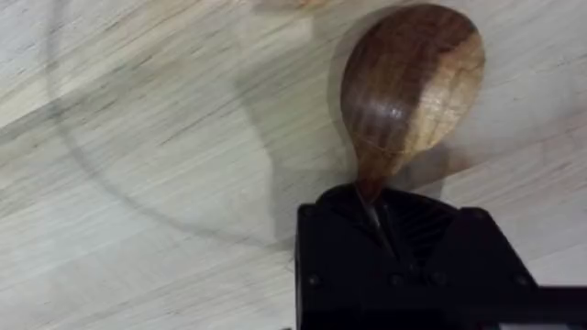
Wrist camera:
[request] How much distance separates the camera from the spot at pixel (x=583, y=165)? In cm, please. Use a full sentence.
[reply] The spot at pixel (x=583, y=165) is at a depth of 21 cm.
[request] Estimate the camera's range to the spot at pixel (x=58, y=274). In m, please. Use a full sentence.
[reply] From the viewpoint of this photo, the spot at pixel (x=58, y=274) is 0.23 m away.
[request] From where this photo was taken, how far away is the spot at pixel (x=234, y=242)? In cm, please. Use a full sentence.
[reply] The distance between the lens and the spot at pixel (x=234, y=242) is 23 cm.
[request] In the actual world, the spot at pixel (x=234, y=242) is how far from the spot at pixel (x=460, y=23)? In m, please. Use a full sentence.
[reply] The actual distance between the spot at pixel (x=234, y=242) and the spot at pixel (x=460, y=23) is close to 0.18 m.
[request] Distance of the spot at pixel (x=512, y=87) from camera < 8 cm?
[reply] Nope
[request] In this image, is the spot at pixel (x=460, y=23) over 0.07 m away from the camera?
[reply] Yep
